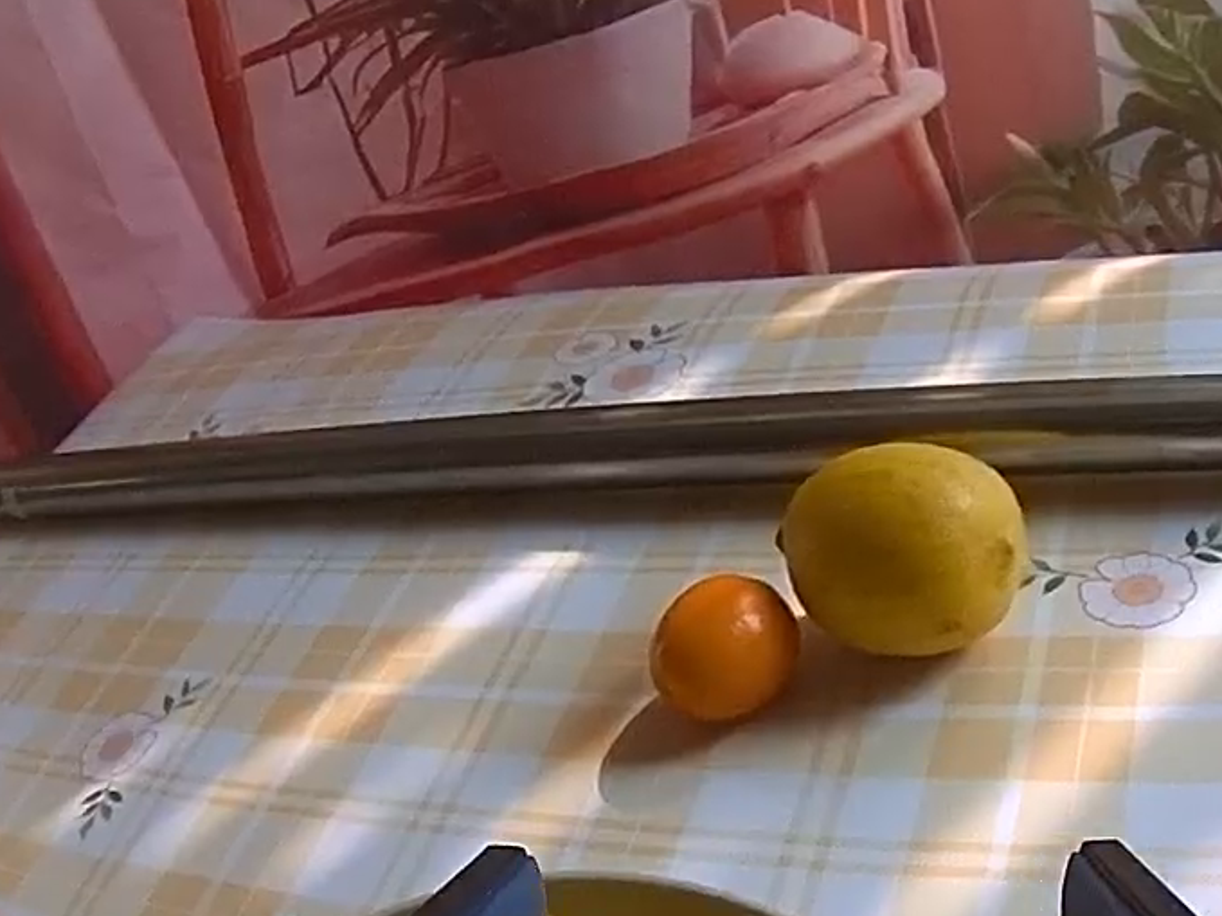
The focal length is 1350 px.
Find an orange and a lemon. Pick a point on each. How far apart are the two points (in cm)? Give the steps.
Orange: pixel (720, 657), depth ≈ 33.9 cm
Lemon: pixel (900, 542), depth ≈ 32.9 cm
Difference across the image ≈ 5.3 cm
Depth difference = 33.9 − 32.9 = 1.0 cm
Distance = √(difference across the image² + depth difference²) = √(5.3² + 1.0²) = 5.4 cm
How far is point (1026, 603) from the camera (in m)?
0.365
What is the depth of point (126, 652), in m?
0.445
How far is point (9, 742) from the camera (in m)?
0.419
